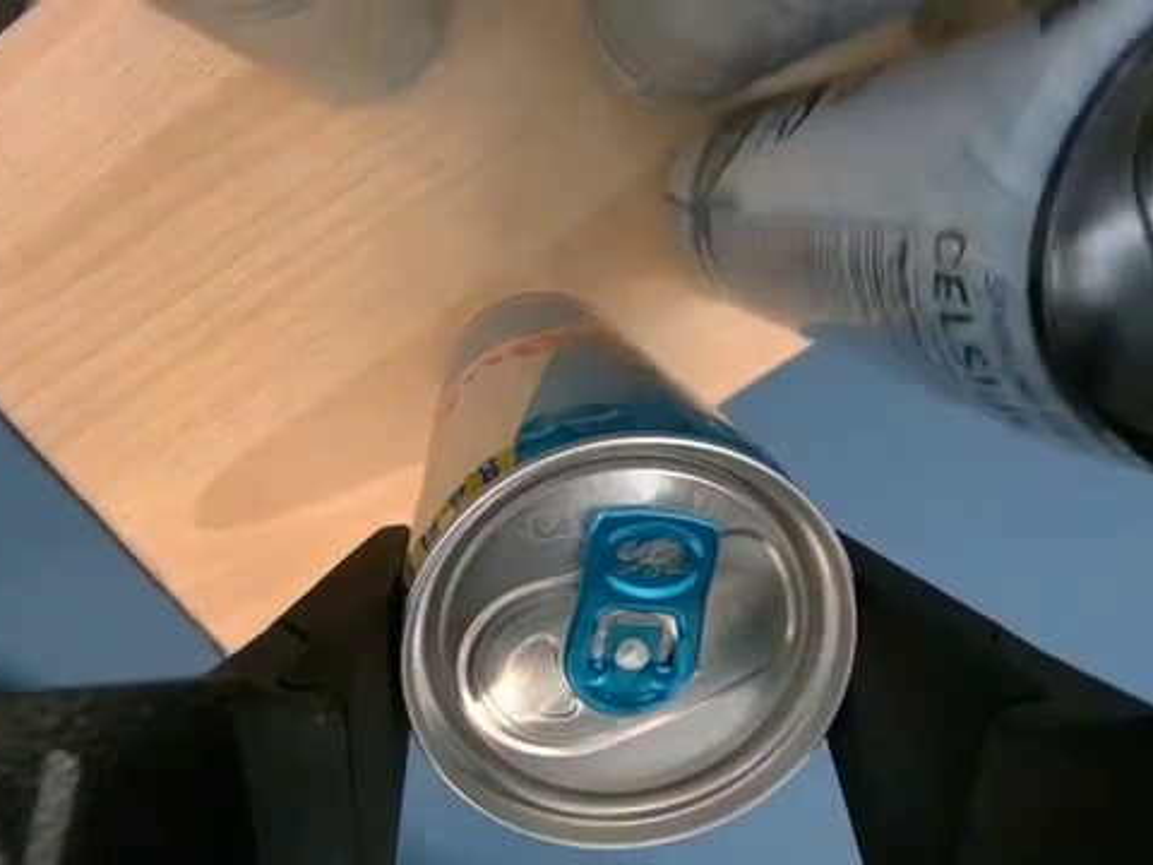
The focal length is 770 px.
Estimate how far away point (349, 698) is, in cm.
6.6
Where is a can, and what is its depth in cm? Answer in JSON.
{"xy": [628, 635], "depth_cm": 8.4}
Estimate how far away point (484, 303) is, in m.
0.24
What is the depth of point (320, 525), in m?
0.26
